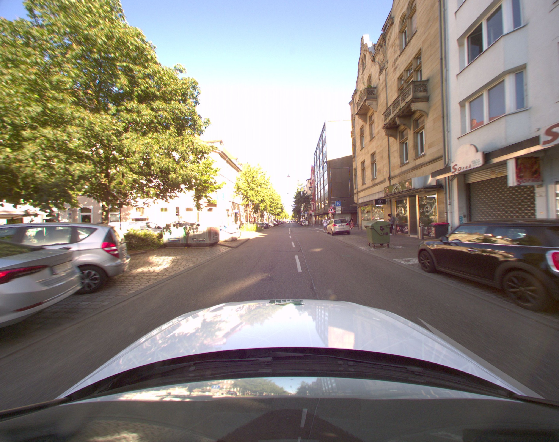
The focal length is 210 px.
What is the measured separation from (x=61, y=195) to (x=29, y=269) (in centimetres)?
644

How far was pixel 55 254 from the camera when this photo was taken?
2999 mm

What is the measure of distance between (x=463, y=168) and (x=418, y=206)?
5283mm

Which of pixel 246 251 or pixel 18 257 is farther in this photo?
pixel 246 251

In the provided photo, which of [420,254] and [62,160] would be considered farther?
[62,160]

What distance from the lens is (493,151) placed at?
24.0ft

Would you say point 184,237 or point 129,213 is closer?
point 184,237

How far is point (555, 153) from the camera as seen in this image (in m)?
6.47

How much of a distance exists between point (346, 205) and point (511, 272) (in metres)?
42.9

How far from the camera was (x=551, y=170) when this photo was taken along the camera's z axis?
6.64 meters

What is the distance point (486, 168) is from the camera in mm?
9099

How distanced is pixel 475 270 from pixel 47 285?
7.29m

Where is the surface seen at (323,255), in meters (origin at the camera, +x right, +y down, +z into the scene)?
(1.74, 1.51, 9.01)

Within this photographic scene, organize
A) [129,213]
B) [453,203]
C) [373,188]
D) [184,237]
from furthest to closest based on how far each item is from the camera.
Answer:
[129,213] > [373,188] > [184,237] > [453,203]

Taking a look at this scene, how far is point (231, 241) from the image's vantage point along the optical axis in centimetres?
1508

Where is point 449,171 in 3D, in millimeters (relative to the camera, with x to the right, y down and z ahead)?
(7468, -2138, 9431)

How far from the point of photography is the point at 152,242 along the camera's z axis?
40.9 feet

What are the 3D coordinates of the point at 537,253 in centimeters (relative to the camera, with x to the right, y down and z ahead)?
(397, 52, 326)

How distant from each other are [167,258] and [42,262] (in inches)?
256

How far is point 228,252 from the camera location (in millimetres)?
10685

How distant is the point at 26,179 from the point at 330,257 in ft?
35.1

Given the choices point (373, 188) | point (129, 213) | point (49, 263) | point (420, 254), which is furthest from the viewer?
point (129, 213)

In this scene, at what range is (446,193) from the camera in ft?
35.8
